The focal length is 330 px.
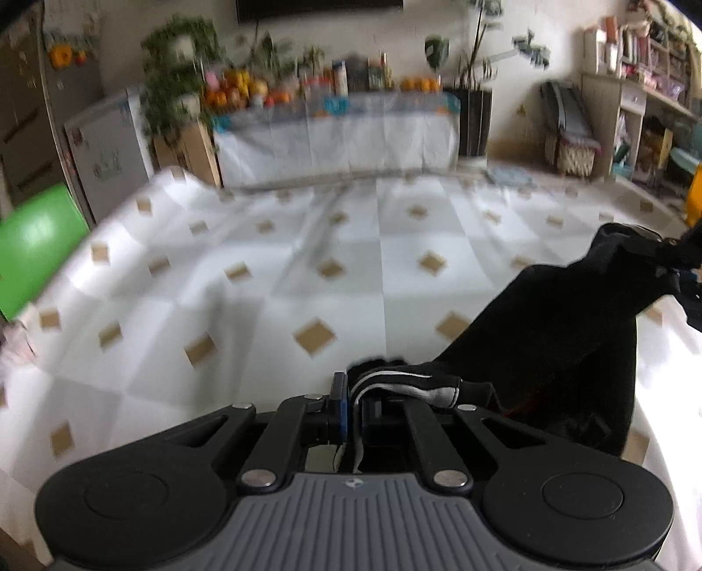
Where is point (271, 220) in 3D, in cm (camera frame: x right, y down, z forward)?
(-19.1, -19.9, 73.4)

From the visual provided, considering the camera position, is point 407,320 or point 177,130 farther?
point 177,130

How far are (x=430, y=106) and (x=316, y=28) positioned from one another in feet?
2.605

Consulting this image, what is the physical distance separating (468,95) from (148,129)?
1622mm

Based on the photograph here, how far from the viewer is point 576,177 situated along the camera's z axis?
1530 millimetres

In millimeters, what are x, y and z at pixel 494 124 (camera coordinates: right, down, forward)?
(864, -1111, 1651)

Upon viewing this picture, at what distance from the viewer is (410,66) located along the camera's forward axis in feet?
4.747

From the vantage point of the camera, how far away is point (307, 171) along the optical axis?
1547 millimetres

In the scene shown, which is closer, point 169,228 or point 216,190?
point 169,228

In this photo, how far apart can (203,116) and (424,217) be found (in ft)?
4.343

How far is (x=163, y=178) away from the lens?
0.740m

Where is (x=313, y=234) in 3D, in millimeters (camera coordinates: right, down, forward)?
(-82, -146, 661)

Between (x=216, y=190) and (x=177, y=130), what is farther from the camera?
(x=177, y=130)

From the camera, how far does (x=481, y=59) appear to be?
4.483ft

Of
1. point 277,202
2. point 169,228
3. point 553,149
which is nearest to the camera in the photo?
point 169,228

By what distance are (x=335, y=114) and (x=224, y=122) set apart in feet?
1.828

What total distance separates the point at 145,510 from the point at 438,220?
672 mm

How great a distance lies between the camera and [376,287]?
0.497m

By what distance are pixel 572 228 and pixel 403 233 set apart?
410 millimetres

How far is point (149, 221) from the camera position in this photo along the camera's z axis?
655mm

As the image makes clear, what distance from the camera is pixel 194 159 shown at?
134.6 cm

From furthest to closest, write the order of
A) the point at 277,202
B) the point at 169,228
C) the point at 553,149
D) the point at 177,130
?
1. the point at 553,149
2. the point at 177,130
3. the point at 277,202
4. the point at 169,228

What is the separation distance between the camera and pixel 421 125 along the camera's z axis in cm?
140.4
